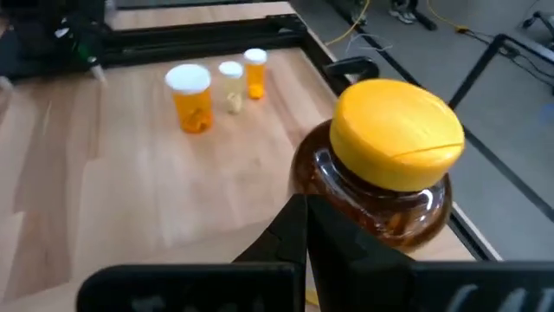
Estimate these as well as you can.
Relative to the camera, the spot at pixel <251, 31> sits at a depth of 18.7 inches.
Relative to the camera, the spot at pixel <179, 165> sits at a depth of 11.7 inches.
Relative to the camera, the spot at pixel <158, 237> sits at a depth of 9.6 inches.
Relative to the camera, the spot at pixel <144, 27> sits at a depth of 18.3 inches.
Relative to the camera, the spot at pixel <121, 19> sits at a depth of 18.8 inches.
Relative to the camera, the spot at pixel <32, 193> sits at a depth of 10.4 inches.
